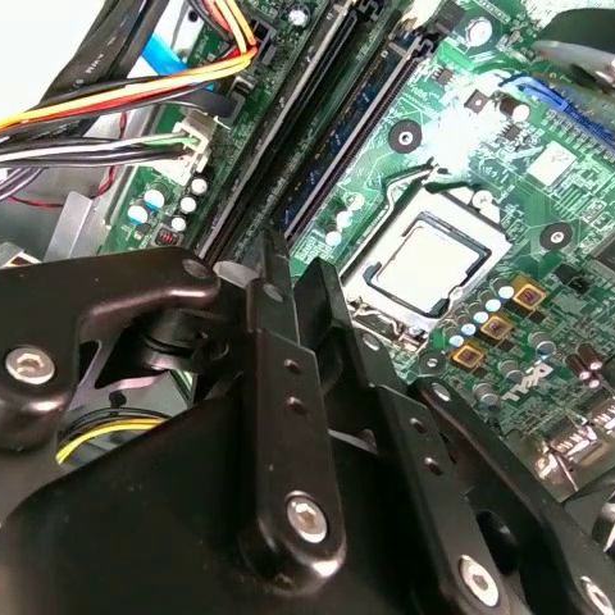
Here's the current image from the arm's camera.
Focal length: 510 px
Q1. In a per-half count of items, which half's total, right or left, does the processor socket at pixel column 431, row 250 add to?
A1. right

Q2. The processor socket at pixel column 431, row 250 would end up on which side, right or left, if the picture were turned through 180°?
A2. left

